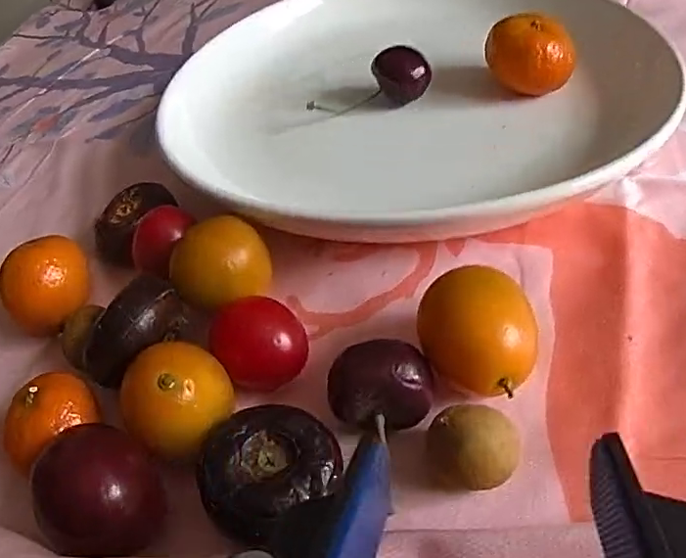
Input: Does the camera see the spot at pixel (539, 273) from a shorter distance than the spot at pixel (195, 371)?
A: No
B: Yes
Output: A
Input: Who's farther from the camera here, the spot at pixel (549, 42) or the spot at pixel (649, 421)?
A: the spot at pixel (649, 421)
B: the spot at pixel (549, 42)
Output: B
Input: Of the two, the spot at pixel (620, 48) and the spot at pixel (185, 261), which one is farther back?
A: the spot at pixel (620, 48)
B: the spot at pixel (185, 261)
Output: A
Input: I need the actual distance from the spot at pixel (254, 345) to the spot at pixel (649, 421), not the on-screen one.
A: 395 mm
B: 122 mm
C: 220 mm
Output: B
